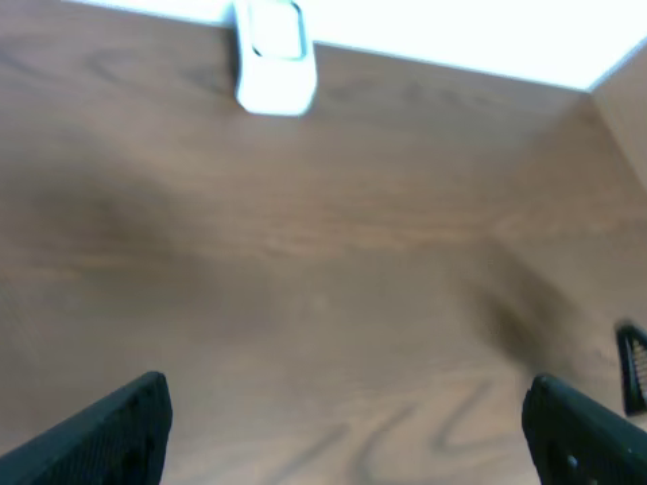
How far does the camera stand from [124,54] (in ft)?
1.660

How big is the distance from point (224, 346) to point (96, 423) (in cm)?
33.9

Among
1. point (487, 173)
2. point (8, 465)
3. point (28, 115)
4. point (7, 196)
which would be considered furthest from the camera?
point (487, 173)

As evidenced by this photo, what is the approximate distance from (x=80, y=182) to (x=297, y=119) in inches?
10.54

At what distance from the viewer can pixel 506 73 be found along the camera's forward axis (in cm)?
87.5

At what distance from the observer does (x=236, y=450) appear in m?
0.366

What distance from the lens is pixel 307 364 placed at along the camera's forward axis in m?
0.425

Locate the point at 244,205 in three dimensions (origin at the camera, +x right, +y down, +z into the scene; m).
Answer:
(-0.085, -0.040, 0.479)

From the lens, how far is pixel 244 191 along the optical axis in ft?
1.597

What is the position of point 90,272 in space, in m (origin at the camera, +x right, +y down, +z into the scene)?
(-0.200, 0.026, 0.386)

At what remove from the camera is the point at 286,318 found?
0.438 metres

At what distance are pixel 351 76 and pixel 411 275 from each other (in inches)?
12.85

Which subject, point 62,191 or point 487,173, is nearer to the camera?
point 62,191

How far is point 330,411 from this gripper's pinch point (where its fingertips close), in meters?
0.342

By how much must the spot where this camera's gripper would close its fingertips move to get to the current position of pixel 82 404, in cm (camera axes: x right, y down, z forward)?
(-18.7, 9.0, 24.5)

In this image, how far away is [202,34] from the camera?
0.571 meters

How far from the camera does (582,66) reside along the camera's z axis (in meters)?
0.929

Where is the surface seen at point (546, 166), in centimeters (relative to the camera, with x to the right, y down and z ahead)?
(40.8, -13.9, 77.9)

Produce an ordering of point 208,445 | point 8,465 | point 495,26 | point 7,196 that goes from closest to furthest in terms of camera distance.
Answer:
1. point 8,465
2. point 208,445
3. point 7,196
4. point 495,26

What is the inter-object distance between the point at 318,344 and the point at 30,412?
23.9 cm

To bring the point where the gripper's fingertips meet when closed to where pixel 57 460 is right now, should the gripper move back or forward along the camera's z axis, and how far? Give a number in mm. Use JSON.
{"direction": "back", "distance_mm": 31}

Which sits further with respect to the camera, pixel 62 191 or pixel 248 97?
pixel 248 97

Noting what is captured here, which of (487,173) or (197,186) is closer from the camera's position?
(197,186)

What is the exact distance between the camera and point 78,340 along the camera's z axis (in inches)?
14.12

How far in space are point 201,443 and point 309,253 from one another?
214mm

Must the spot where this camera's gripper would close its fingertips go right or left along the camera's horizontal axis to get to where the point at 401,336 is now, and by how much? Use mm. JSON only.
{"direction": "right", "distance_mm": 83}

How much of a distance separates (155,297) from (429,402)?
29.5 centimetres
